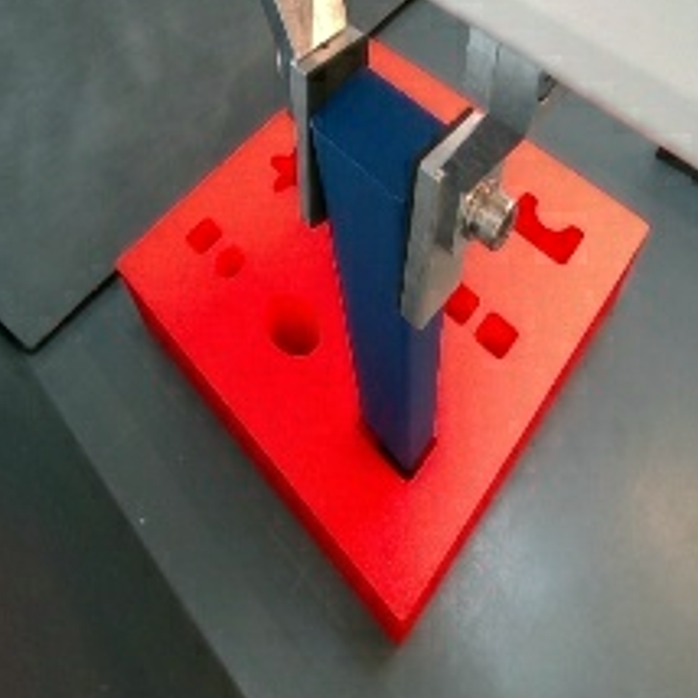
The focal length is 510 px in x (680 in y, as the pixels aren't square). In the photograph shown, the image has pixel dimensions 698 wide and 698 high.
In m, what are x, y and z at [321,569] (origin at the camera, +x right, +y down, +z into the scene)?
(-0.015, 0.089, 0.276)

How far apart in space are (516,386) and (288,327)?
133mm

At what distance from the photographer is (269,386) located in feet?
0.882

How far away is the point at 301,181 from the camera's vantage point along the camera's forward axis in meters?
0.150

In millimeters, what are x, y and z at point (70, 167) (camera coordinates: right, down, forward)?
(-191, -93, 345)

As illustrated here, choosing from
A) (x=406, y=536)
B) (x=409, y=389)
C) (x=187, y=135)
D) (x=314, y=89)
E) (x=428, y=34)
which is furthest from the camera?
(x=428, y=34)

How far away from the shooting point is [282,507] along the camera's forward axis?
0.292m

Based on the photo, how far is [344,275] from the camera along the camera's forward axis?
168mm

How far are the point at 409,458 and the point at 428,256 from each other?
11.7 cm

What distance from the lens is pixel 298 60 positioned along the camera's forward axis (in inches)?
5.10

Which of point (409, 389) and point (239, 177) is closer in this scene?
point (409, 389)

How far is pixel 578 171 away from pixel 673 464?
18.3cm

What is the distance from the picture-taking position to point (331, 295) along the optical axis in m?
0.291

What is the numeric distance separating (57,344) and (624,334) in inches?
14.92

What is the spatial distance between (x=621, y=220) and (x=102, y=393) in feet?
1.094

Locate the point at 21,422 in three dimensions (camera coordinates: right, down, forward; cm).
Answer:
(-17.8, 3.0, 27.3)

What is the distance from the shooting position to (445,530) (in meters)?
0.235

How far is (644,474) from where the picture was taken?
0.290 m

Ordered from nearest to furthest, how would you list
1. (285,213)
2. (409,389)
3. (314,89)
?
1. (314,89)
2. (409,389)
3. (285,213)

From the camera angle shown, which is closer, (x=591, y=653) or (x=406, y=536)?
(x=406, y=536)

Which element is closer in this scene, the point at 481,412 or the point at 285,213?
the point at 481,412

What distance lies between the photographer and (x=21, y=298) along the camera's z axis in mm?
333

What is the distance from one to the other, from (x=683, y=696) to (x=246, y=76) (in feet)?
1.353
